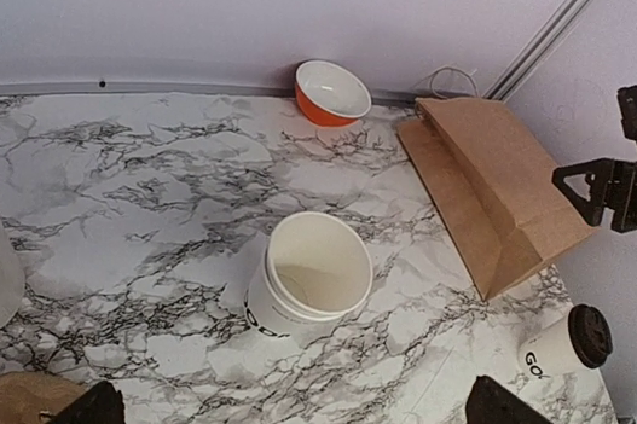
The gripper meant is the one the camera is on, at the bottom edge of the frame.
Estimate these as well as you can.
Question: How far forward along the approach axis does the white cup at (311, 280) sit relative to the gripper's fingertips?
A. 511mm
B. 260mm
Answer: B

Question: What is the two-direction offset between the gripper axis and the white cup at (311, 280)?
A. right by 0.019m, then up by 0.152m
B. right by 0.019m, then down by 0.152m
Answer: B

